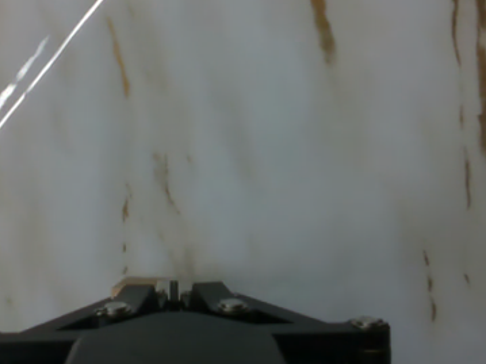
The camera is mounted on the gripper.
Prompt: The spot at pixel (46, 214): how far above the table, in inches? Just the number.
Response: 0.0

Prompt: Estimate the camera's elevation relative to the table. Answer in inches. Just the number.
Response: 10.5

